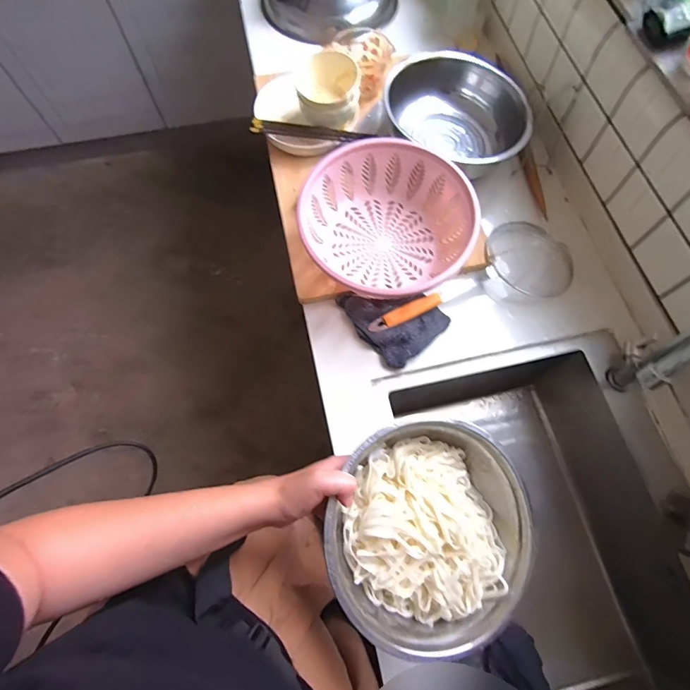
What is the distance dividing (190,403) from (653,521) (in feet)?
4.720

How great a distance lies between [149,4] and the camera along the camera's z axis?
1.356 metres

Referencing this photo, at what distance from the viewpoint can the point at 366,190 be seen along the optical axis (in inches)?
30.45

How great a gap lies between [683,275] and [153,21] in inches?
69.28

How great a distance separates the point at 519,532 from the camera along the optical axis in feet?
1.412

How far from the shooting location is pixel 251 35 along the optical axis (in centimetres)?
101.1

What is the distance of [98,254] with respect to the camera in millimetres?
1744

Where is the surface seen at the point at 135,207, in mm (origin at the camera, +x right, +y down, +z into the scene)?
(-948, -622, 1815)

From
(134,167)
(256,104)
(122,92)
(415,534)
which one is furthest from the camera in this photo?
(134,167)

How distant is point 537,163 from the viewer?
0.838 meters

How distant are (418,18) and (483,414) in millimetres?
1009

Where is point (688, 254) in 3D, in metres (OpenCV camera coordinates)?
(0.528, -0.139, 0.616)

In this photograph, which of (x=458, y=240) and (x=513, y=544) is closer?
(x=513, y=544)

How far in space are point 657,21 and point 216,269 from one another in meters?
1.504

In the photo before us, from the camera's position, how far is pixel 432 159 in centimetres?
70.2

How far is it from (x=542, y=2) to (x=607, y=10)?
0.632 feet

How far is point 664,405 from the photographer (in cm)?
68.4

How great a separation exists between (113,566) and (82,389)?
147.6 cm

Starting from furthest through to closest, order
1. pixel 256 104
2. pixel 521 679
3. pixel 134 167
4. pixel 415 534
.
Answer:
1. pixel 134 167
2. pixel 256 104
3. pixel 521 679
4. pixel 415 534

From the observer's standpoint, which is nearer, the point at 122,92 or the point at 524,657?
the point at 524,657

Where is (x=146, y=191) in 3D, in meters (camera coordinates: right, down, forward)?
(-0.905, -0.700, 1.825)

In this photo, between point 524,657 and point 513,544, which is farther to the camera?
point 524,657

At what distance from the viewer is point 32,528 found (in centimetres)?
32.7
